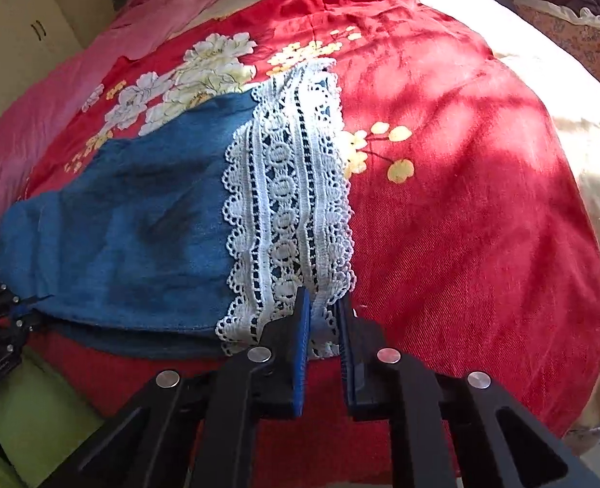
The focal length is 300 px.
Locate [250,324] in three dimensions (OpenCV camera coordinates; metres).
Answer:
(-0.023, 0.038, 0.134)

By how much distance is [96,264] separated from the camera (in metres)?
0.20

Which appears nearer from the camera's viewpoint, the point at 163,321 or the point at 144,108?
the point at 163,321

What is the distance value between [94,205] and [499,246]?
31.9cm

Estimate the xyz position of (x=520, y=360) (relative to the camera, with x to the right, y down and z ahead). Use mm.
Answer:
(92, 52, 93)

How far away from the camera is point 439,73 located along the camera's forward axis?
7.75 inches

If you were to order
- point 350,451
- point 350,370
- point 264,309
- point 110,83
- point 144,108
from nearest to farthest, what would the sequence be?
point 350,370 → point 350,451 → point 264,309 → point 144,108 → point 110,83

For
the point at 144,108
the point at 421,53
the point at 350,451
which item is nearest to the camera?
the point at 350,451

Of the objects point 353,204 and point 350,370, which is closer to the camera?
point 350,370

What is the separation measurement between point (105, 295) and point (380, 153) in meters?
0.21

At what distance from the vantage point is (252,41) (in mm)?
368

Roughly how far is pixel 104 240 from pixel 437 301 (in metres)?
0.24

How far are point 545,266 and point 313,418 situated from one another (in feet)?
0.44

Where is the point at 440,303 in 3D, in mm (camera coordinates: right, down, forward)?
(61, 27, 118)

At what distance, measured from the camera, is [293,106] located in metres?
0.18

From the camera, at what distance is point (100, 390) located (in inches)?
6.58

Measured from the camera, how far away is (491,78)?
0.18 meters

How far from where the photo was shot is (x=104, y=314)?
0.17 m

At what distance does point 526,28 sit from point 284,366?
505mm

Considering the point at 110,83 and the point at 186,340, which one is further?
the point at 110,83

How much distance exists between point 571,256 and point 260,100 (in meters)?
0.24

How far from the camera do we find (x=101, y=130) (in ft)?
1.25

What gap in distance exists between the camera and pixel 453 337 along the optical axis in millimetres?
109
